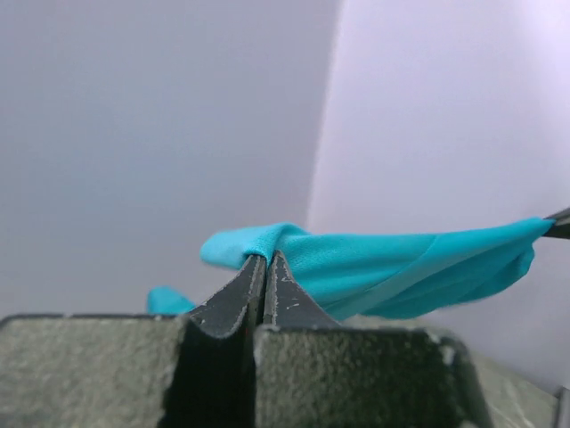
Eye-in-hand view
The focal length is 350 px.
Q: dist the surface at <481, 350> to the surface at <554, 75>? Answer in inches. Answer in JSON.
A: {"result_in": 23.7}
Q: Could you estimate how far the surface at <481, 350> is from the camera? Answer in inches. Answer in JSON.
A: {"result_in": 32.1}
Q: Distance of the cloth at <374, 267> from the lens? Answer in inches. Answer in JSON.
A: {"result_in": 6.8}
